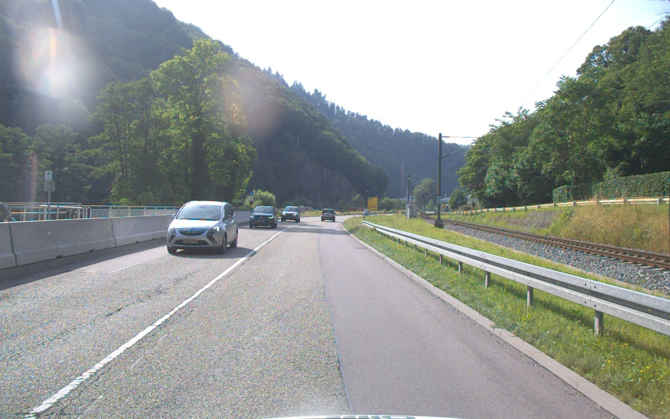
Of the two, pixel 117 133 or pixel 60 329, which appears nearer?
pixel 60 329

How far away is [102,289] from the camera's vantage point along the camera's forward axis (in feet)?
34.1

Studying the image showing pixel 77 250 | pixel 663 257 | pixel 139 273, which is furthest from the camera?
pixel 663 257

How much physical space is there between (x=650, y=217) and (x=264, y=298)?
59.1 feet

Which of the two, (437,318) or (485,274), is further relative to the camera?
(485,274)

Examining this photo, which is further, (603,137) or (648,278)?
(603,137)

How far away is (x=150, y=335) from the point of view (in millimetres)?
6805

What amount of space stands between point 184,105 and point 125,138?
7149mm

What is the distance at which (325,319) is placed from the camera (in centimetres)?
787

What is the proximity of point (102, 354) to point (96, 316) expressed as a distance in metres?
2.21

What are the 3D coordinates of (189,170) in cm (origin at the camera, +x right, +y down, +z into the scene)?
(-1562, -346, 5826)

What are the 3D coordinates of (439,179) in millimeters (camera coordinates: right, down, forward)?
(8542, -2166, 48358)

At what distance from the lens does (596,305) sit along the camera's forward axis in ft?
20.7

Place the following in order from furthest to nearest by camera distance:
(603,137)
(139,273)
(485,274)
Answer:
1. (603,137)
2. (139,273)
3. (485,274)

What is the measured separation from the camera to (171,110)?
187 ft

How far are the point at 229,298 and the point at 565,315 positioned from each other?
539 centimetres

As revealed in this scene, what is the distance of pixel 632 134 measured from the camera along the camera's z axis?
166 feet

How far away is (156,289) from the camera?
34.8 feet

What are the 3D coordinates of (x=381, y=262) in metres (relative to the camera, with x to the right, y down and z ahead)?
(1.17, 1.55, 16.21)

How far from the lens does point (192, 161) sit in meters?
59.3

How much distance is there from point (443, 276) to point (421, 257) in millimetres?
3318

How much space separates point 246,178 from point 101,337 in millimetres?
68619

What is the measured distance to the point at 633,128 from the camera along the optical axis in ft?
159
